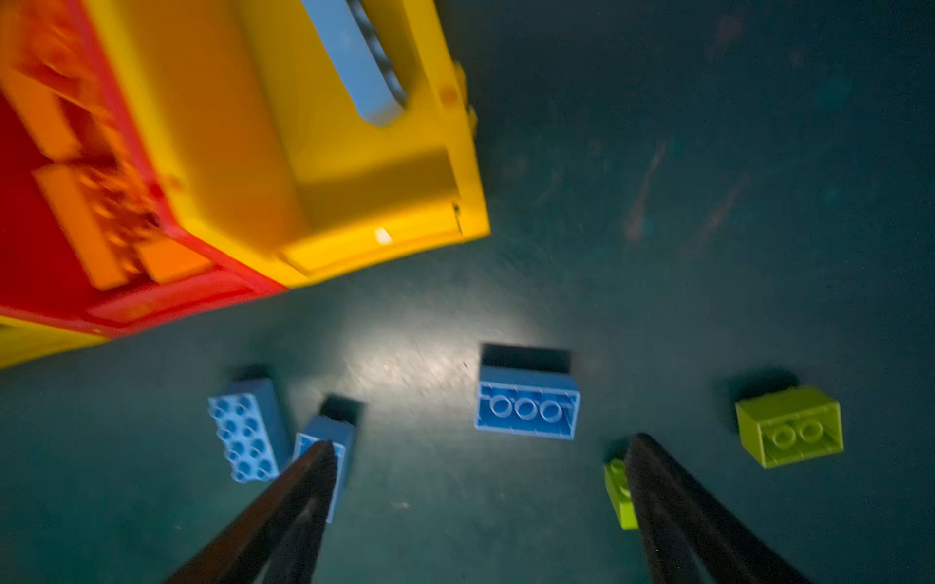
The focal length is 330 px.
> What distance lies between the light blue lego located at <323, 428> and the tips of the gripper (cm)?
I'd put it at 17.7 cm.
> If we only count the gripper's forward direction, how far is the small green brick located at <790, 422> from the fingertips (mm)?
Close to 84 mm.
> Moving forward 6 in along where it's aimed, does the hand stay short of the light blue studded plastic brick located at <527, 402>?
Nope
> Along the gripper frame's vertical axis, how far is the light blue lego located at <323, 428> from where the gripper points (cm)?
The up/down offset of the light blue lego located at <323, 428> from the tool axis, in the gripper's frame, is 10.8 cm down.
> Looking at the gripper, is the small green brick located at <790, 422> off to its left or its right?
From what I can see, right.
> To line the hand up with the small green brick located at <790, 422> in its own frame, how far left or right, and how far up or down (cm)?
The alignment correction needed for the small green brick located at <790, 422> in the tool frame is 20.9 cm to the right and 9.0 cm down.
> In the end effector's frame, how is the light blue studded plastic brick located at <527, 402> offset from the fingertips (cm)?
Move the gripper 4.1 cm to the right, 8.3 cm down and 9.5 cm forward.
